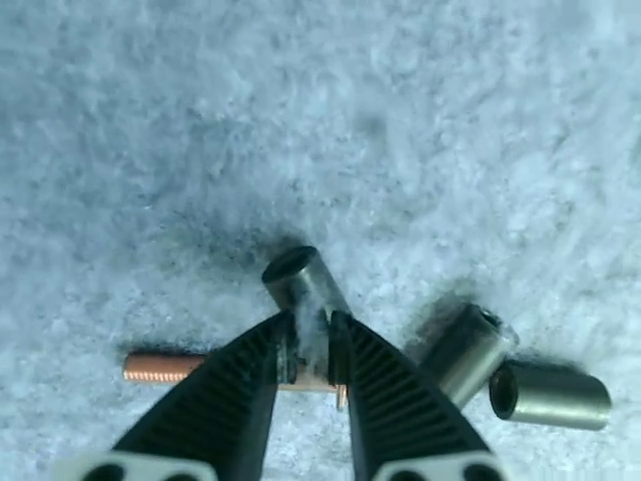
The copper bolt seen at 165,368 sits 138 mm from the camera.
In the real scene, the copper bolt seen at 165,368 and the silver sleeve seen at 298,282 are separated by 56 mm, point to point.
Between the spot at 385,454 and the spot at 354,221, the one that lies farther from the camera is the spot at 354,221.
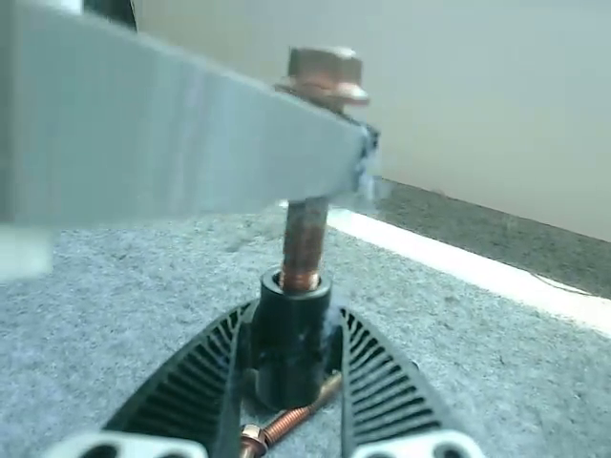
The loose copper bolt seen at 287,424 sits 234 mm from the camera.
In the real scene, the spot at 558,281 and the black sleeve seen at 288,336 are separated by 326 mm, point to point.
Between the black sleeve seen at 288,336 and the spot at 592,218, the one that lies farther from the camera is the spot at 592,218.
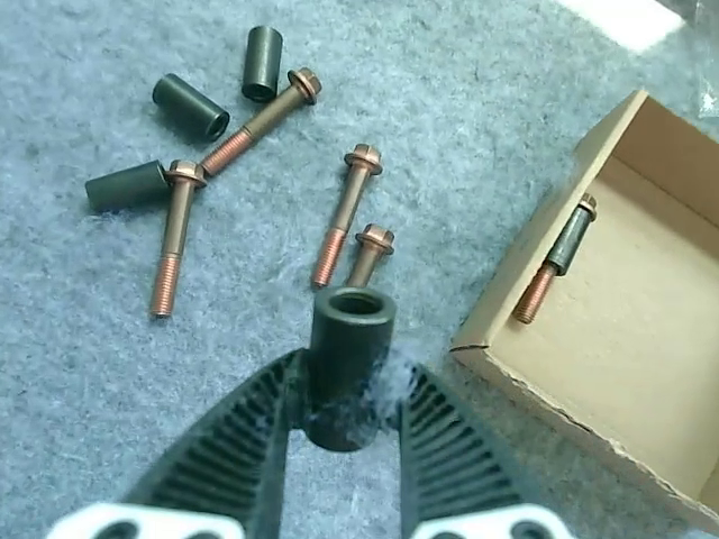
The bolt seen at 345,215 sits 251 mm from the camera.
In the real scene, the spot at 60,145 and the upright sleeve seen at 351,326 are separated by 220 mm, point to point.
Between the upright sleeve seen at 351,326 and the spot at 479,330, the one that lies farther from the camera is the spot at 479,330.
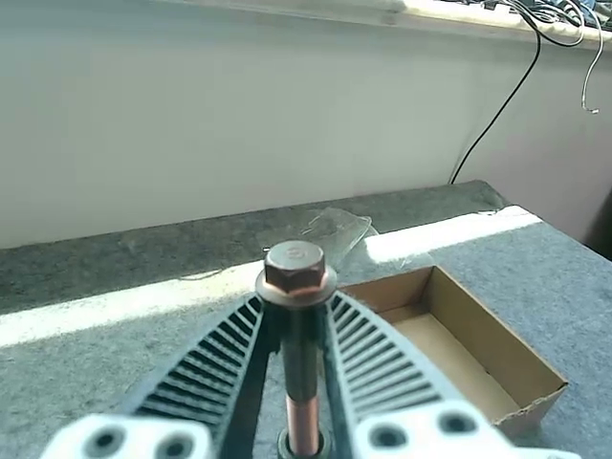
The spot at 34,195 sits 423 mm from the camera.
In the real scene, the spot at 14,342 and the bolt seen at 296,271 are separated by 326 mm, point to point.
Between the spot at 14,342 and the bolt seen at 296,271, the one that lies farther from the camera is the spot at 14,342.
